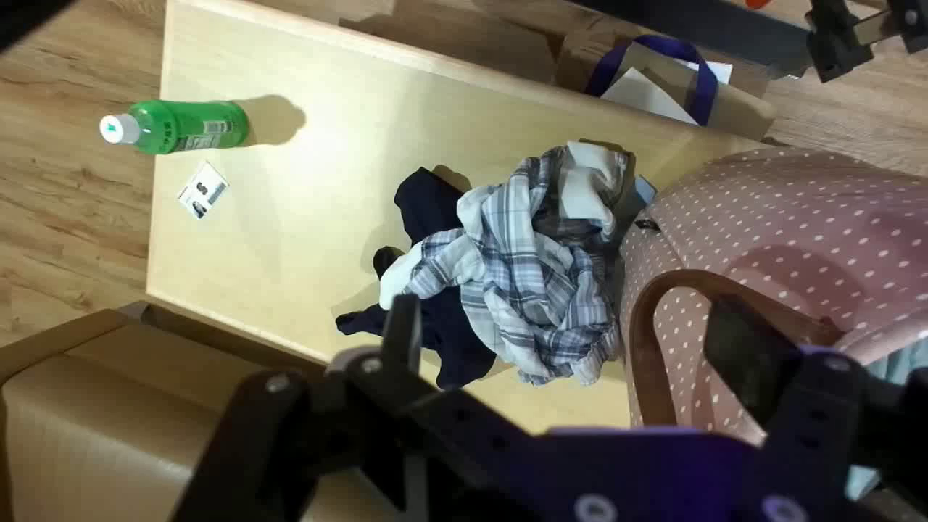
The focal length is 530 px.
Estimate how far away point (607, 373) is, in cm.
74.6
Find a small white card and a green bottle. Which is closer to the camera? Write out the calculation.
Small white card: at (207, 185), depth ≈ 82.5 cm
Green bottle: at (169, 127), depth ≈ 63.2 cm
Comparison: 63.2 < 82.5
Closer to the camera: green bottle
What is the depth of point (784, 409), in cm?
9.3
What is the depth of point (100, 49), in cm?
130.8
